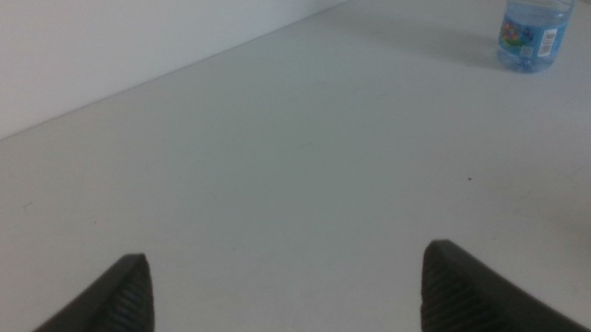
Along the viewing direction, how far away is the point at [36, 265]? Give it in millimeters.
Around 439 mm.

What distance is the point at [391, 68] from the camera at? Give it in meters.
It's roughly 0.631 m from the lens.

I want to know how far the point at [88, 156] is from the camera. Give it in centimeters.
Approximately 54.7 cm.

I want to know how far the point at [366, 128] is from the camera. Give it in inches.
About 21.8 in from the camera.

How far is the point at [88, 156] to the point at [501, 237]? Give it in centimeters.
approx 40.4 cm

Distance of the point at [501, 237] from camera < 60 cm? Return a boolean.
true

